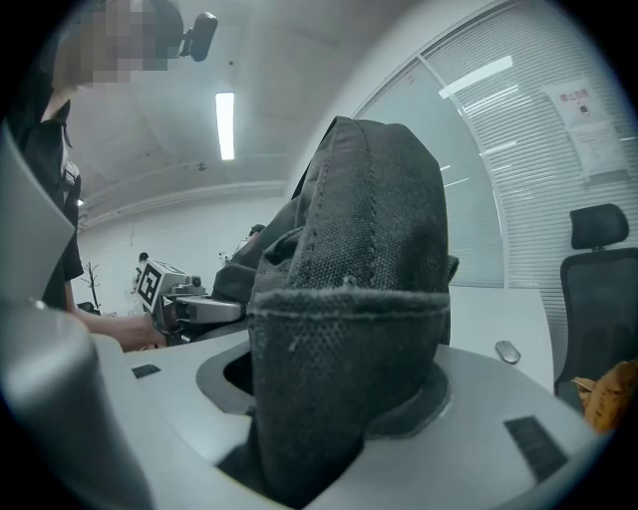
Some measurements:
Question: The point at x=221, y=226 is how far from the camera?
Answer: Approx. 2.796 m

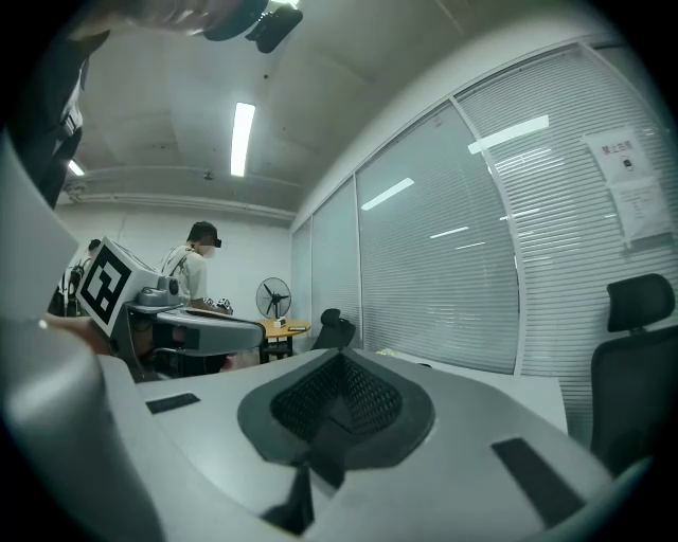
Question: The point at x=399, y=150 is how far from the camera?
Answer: Approx. 1.051 m

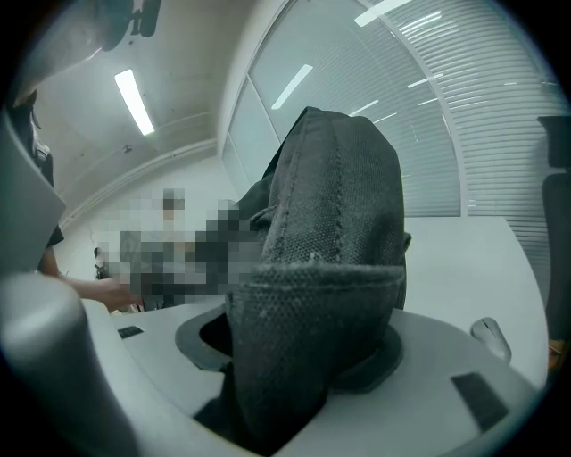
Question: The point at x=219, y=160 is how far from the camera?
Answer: Approx. 2.868 m

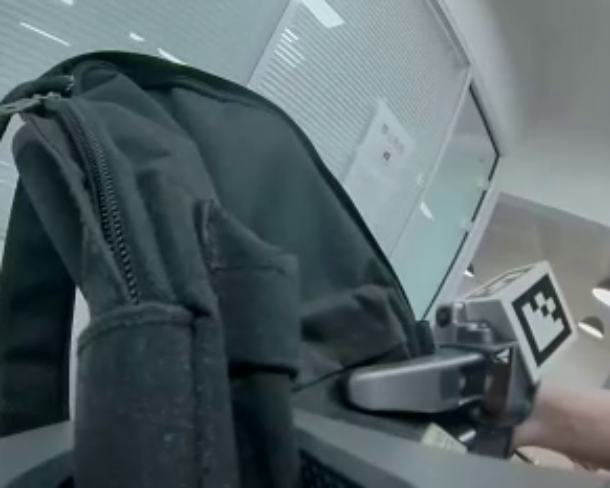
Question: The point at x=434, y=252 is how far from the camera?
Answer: Approx. 2.037 m

